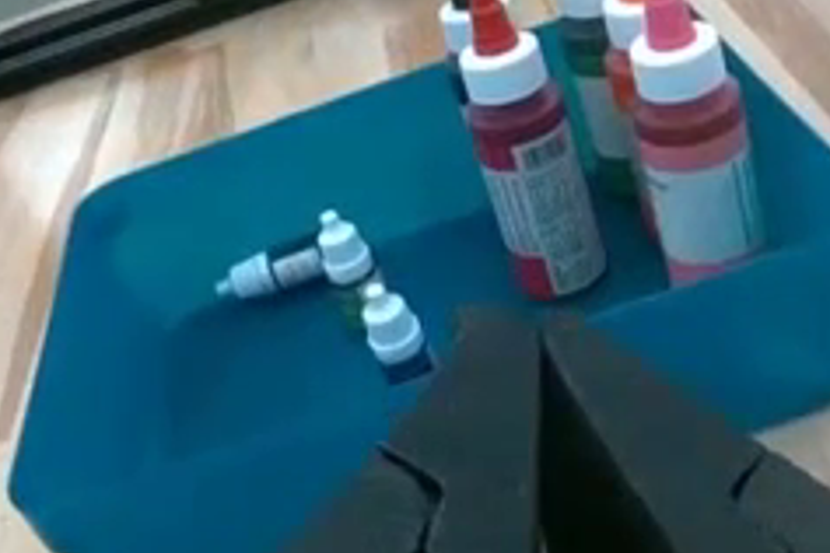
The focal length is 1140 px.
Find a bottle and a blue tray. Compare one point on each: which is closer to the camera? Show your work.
Bottle: at (523, 131), depth ≈ 37.8 cm
Blue tray: at (211, 404), depth ≈ 43.1 cm
Compare the depths: 37.8 < 43.1
Closer: bottle
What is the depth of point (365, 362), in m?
0.42
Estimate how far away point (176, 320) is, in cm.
48.0
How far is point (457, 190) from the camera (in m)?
0.48
